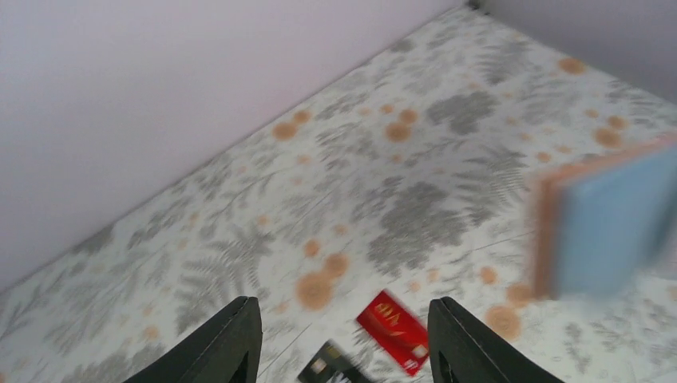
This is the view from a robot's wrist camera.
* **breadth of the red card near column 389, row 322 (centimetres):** 5
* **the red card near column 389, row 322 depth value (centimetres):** 40
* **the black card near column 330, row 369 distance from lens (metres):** 0.37
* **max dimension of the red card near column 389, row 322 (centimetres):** 8
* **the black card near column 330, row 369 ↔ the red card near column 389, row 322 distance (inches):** 3
